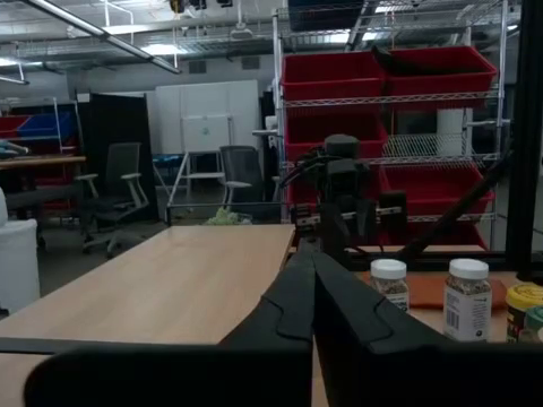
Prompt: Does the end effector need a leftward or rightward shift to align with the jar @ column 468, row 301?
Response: Hmm, right.

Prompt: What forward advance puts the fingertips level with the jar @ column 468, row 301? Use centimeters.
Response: 16.2 cm in the pointing direction.

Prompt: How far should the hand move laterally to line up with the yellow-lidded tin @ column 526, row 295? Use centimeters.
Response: Estimate: 23.4 cm to the right.

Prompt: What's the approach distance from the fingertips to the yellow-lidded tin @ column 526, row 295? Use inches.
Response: The yellow-lidded tin @ column 526, row 295 is 8.5 in ahead.

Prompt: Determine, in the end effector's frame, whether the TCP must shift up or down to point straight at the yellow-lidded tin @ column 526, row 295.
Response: Move down.

